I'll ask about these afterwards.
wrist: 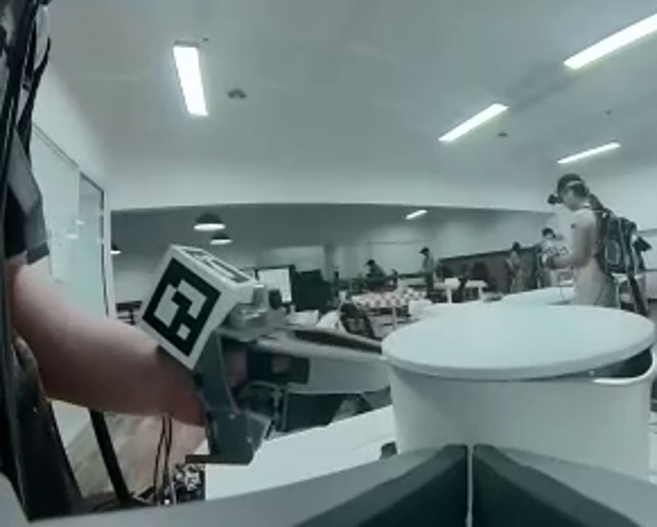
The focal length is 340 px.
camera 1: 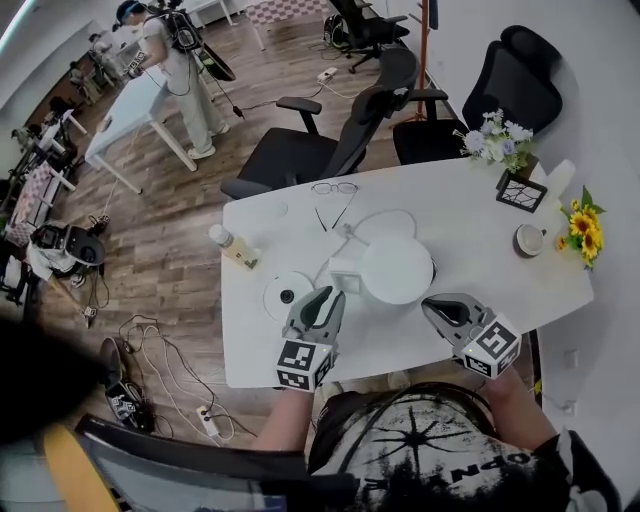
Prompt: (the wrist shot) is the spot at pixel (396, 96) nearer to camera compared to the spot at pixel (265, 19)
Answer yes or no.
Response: No

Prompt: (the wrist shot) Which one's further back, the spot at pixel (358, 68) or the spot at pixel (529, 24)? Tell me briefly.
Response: Probably the spot at pixel (358, 68).

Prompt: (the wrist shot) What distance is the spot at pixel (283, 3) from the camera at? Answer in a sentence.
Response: The spot at pixel (283, 3) sits about 3.14 m away.

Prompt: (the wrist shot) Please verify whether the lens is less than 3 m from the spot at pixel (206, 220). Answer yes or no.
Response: No

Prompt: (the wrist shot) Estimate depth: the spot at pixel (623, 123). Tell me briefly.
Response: Roughly 4.07 m.

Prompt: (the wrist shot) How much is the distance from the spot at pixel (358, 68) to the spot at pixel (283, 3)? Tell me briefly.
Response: 1.35 m

